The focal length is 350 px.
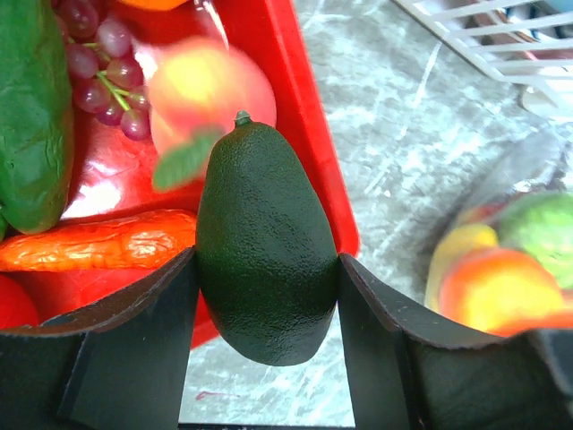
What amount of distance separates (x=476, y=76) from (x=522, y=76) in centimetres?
5.0

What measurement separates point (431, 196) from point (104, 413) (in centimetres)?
32.4

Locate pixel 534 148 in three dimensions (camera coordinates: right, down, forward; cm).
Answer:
(26.0, -7.2, 36.0)

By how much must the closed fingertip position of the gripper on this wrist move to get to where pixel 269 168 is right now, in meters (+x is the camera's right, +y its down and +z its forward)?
(0.001, -0.034, -0.028)

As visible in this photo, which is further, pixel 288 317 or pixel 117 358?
pixel 288 317

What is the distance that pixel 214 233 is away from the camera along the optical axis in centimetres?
12.4

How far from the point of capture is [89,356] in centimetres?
6.1

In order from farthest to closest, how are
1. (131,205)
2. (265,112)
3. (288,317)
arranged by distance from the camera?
(131,205)
(265,112)
(288,317)

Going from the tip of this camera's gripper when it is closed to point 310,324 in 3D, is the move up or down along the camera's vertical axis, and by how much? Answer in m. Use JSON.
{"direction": "down", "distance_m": 0.022}

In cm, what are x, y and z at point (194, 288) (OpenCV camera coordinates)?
(-3.3, 2.6, 12.9)

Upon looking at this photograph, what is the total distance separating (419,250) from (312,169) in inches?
7.54

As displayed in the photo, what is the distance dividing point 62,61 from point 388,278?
30.6 centimetres

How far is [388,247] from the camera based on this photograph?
1.097 ft

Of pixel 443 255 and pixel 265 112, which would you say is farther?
pixel 443 255

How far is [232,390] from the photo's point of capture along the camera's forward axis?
1.057ft

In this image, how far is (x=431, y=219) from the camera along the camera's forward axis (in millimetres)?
341

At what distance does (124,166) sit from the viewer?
23.5 centimetres

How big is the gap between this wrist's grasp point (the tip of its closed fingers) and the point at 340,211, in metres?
0.079

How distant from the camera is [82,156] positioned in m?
0.225

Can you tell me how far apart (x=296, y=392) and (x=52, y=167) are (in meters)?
0.294

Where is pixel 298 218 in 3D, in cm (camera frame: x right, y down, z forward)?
(0.5, 0.0, 12.2)

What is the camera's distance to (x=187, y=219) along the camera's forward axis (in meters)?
0.228

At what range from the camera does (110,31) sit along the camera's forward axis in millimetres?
186

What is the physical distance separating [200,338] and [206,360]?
0.112m

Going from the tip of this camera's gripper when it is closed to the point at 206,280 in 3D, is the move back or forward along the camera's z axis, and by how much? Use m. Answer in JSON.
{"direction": "back", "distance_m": 0.019}

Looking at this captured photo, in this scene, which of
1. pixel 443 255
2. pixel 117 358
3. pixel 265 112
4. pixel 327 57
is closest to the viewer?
pixel 117 358

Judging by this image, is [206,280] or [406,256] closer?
[206,280]
